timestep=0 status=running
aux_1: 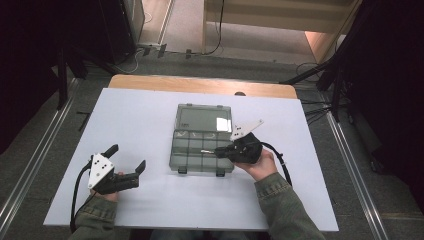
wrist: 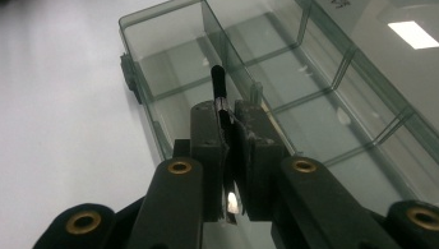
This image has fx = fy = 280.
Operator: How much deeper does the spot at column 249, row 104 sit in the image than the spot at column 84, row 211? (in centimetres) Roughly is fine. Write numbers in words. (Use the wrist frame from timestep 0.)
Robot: five centimetres
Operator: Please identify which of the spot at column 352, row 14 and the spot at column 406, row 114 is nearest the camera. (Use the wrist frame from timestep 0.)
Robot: the spot at column 406, row 114
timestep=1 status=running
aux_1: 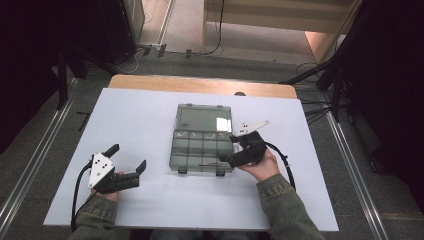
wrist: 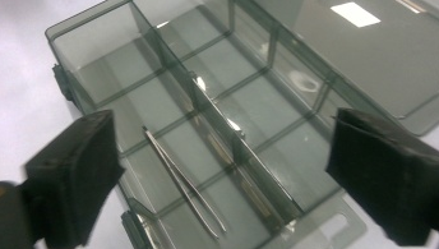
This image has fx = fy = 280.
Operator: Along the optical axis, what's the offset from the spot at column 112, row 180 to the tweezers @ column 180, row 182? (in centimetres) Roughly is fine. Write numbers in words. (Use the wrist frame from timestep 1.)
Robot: eight centimetres
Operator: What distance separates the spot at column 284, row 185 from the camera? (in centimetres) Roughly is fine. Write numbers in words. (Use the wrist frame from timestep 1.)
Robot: seventeen centimetres
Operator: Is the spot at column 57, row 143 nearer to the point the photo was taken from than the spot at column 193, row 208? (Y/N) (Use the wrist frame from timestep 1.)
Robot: Y
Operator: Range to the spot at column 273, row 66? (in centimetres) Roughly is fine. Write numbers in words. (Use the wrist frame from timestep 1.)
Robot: twenty centimetres
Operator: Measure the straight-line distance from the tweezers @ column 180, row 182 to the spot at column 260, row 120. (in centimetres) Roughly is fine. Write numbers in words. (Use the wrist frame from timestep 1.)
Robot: seven centimetres
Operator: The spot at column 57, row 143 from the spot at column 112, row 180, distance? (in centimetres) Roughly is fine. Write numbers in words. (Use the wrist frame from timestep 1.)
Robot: two centimetres
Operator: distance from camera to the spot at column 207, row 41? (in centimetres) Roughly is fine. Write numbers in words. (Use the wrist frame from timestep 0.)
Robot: twenty-four centimetres
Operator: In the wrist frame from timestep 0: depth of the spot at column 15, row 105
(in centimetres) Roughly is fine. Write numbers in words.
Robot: twenty-two centimetres
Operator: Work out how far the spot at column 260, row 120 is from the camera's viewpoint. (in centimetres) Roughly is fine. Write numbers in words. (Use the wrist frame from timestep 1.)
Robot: nineteen centimetres
